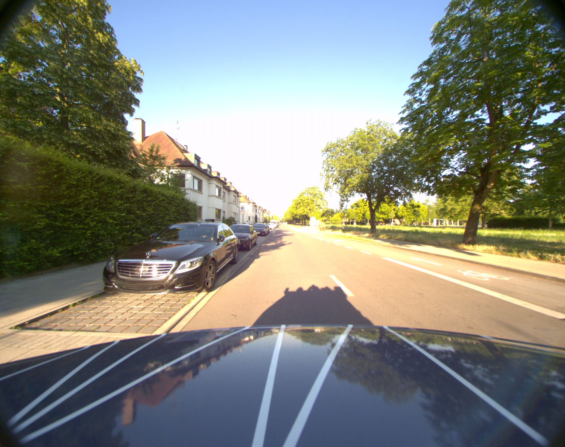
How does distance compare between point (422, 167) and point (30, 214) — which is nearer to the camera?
point (30, 214)

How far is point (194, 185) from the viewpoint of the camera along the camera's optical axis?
953 inches

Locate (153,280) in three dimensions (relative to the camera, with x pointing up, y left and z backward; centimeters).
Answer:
(-92, 222, -338)

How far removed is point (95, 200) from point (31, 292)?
284 cm

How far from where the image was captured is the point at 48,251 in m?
5.11

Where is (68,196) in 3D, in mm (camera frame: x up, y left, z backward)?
(773, 5689, -5254)

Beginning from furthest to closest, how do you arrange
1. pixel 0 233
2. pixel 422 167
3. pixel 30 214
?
pixel 422 167, pixel 30 214, pixel 0 233

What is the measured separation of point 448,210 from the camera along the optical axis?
1349 inches

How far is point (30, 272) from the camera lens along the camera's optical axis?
4672 millimetres

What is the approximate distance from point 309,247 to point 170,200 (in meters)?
8.34

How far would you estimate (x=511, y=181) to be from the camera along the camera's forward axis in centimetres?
998

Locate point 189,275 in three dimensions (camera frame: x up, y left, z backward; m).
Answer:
(-0.91, 1.74, -3.64)

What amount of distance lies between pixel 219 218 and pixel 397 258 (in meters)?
23.7

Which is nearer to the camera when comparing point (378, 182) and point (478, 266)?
point (478, 266)

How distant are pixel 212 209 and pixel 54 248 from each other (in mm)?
19797

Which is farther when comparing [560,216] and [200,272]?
[560,216]

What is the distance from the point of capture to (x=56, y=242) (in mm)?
5136

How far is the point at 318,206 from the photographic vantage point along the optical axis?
187 feet

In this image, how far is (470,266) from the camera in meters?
6.51

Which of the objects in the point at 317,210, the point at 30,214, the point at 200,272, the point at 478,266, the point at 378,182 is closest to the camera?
the point at 200,272

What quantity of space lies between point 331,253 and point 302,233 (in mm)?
17756

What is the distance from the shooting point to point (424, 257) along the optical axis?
27.2 ft

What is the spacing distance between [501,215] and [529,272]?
45150 millimetres
